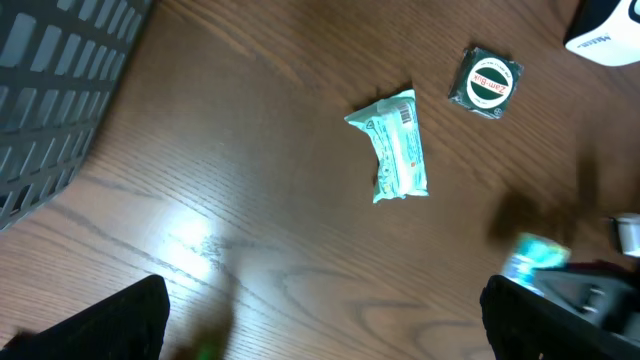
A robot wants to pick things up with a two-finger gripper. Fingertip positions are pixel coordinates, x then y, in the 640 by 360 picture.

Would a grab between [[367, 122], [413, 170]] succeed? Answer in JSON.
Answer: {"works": false, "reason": "too_narrow"}

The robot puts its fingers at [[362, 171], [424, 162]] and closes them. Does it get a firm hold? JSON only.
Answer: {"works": true}

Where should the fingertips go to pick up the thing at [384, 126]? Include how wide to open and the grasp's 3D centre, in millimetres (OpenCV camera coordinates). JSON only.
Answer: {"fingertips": [[357, 154], [423, 140]], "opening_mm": 83, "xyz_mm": [80, -39, 380]}

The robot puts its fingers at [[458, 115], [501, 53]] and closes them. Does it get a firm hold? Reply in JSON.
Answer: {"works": true}

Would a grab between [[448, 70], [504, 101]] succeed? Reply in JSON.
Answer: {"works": true}

